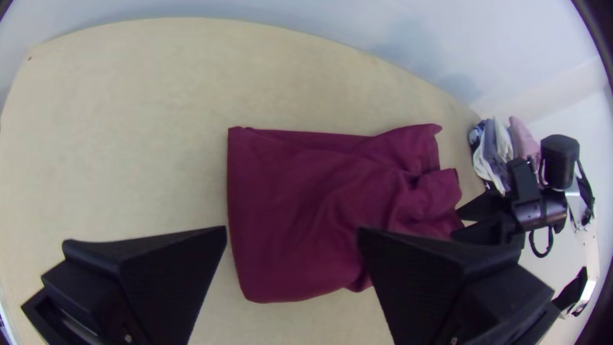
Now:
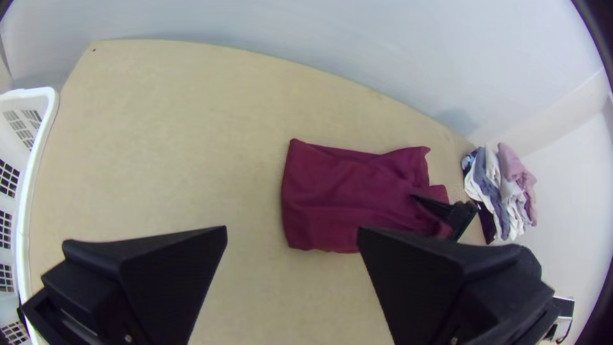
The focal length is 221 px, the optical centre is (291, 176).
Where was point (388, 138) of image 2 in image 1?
[387, 113]
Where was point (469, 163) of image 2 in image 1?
[477, 137]
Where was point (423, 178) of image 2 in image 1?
[431, 166]
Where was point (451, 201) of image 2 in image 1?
[461, 184]
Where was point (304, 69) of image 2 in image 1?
[272, 32]
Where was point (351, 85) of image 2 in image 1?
[336, 48]
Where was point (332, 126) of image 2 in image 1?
[312, 103]
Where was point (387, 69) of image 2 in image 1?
[382, 28]
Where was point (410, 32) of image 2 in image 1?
out of view
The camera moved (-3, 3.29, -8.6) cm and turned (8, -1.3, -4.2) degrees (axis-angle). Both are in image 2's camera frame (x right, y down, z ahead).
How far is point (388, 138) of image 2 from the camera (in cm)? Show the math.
Match in image 1: (387, 113)
Lens distortion: too large to triangulate
Estimated depth ≈ 40.0 cm
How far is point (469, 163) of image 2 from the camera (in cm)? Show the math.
Match in image 1: (477, 137)
Lens distortion: too large to triangulate
Estimated depth ≈ 49.5 cm
